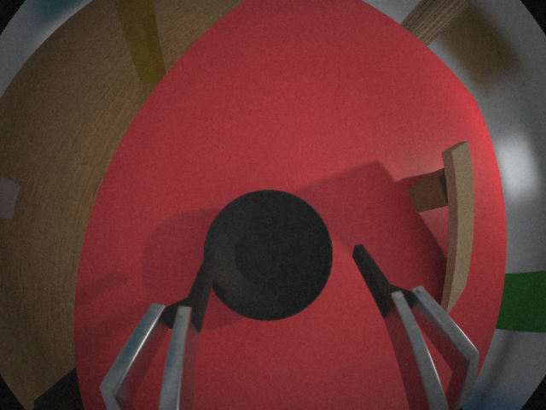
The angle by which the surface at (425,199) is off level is 90 deg.
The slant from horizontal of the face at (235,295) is 43 deg.
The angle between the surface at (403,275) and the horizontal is 0 deg.
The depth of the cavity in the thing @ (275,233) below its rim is 0.022 metres.
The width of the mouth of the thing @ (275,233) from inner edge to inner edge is 0.093 metres.
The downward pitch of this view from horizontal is 72 deg.
